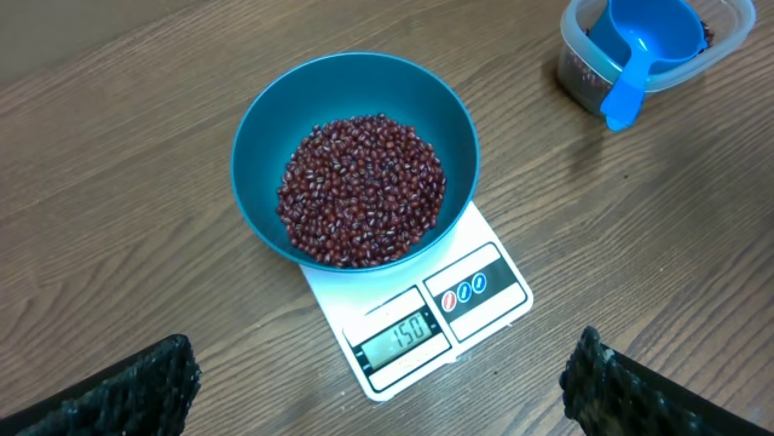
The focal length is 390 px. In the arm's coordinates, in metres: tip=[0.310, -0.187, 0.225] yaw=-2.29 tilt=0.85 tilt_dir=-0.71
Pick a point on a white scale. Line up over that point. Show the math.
White scale: at (415, 310)
Spot straight below the gripper: (388, 375)
Offset right in the picture ≈ 0.021 m
Offset up in the picture ≈ 0.048 m
Picture right, in the arm's axes = (cos(yaw), sin(yaw)) = (cos(-2.29), sin(-2.29)) = (-0.659, -0.752)
Picture up, in the arm's axes = (-sin(yaw), cos(yaw)) = (0.752, -0.659)
Move = offset right × picture right + offset up × picture up = 0.021 × (-0.659, -0.752) + 0.048 × (0.752, -0.659) = (0.022, -0.047) m
Target = tip + move = (0.310, -0.187) + (0.022, -0.047) = (0.332, -0.234) m
Length of the move = √(0.022² + (-0.047)²) = 0.052 m
Already lined up (within 0.02 m)? 0.052 ≥ 0.02, so no
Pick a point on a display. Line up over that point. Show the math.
Display: at (406, 333)
Spot straight below the gripper: (388, 375)
Offset right in the picture ≈ 0.013 m
Offset up in the picture ≈ 0.030 m
Picture right, in the arm's axes = (cos(yaw), sin(yaw)) = (cos(-2.29), sin(-2.29)) = (-0.659, -0.752)
Picture up, in the arm's axes = (-sin(yaw), cos(yaw)) = (0.752, -0.659)
Move = offset right × picture right + offset up × picture up = 0.013 × (-0.659, -0.752) + 0.030 × (0.752, -0.659) = (0.014, -0.030) m
Target = tip + move = (0.310, -0.187) + (0.014, -0.030) = (0.324, -0.217) m
Length of the move = √(0.014² + (-0.030)²) = 0.033 m
Already lined up (within 0.02 m)? 0.033 ≥ 0.02, so no
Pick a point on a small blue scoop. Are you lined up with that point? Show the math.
Small blue scoop: at (657, 26)
Spot straight below the gripper: (388, 375)
Offset right in the picture ≈ 0.252 m
Offset up in the picture ≈ 0.310 m
Picture right, in the arm's axes = (cos(yaw), sin(yaw)) = (cos(-2.29), sin(-2.29)) = (-0.659, -0.752)
Picture up, in the arm's axes = (-sin(yaw), cos(yaw)) = (0.752, -0.659)
Move = offset right × picture right + offset up × picture up = 0.252 × (-0.659, -0.752) + 0.310 × (0.752, -0.659) = (0.067, -0.394) m
Target = tip + move = (0.310, -0.187) + (0.067, -0.394) = (0.377, -0.581) m
Length of the move = √(0.067² + (-0.394)²) = 0.400 m
Lined up (within 0.02 m)? 0.400 ≥ 0.02, so no
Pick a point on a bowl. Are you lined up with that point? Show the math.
Bowl: at (345, 85)
Spot straight below the gripper: (388, 375)
Offset right in the picture ≈ -0.037 m
Offset up in the picture ≈ 0.214 m
Picture right, in the arm's axes = (cos(yaw), sin(yaw)) = (cos(-2.29), sin(-2.29)) = (-0.659, -0.752)
Picture up, in the arm's axes = (-sin(yaw), cos(yaw)) = (0.752, -0.659)
Move = offset right × picture right + offset up × picture up = -0.037 × (-0.659, -0.752) + 0.214 × (0.752, -0.659) = (0.185, -0.113) m
Target = tip + move = (0.310, -0.187) + (0.185, -0.113) = (0.495, -0.300) m
Length of the move = √(0.185² + (-0.113)²) = 0.217 m
Lined up (within 0.02 m)? 0.217 ≥ 0.02, so no
